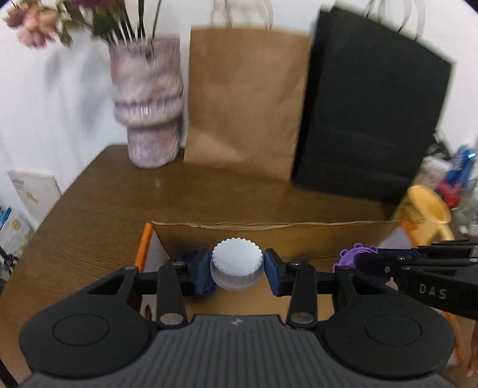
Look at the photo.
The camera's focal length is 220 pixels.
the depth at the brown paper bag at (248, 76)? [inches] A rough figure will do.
About 13 inches
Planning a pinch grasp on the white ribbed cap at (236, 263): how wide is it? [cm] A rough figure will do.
About 3 centimeters
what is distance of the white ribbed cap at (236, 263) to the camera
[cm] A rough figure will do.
About 13 centimeters
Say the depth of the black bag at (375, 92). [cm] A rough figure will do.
About 27 centimeters
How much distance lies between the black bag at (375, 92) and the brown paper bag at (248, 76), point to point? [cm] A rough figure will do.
About 21 centimeters
